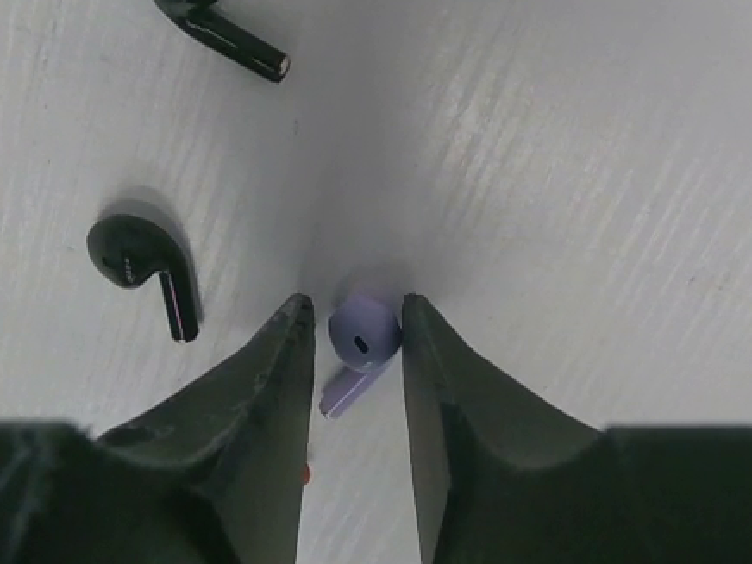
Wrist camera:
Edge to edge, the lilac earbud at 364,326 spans 0.6in.
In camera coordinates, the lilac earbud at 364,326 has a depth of 5.7in.
